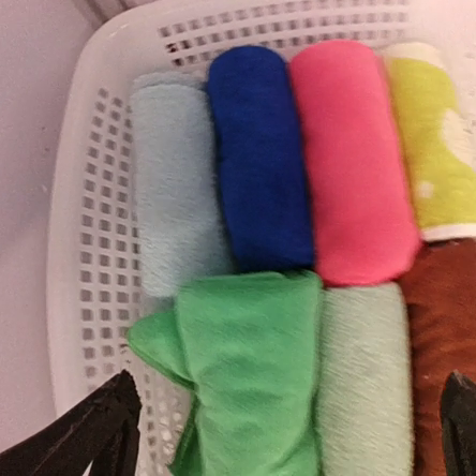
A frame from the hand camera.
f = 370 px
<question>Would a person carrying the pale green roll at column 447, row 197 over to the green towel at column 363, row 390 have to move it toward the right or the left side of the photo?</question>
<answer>Left</answer>
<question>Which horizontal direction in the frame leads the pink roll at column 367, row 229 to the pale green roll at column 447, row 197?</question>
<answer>Right</answer>
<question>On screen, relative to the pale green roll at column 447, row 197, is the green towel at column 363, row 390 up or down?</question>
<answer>Down</answer>
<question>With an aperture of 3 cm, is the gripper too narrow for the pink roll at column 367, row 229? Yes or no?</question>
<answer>Yes</answer>
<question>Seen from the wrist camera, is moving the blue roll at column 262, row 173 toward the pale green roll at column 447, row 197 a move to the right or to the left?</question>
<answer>Right</answer>
